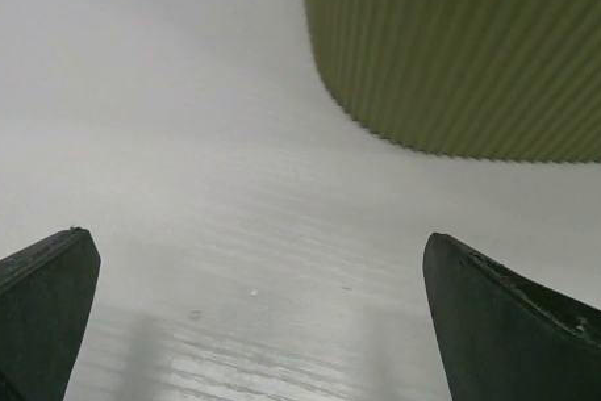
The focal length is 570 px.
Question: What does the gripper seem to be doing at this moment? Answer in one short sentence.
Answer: It is held open over the surface with nothing between its fingers.

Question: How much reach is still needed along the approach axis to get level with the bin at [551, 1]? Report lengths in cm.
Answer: 4.7

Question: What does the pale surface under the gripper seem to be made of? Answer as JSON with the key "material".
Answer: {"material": "painted wood"}

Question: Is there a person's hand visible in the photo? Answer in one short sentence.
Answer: No, there is no person's hand in view.

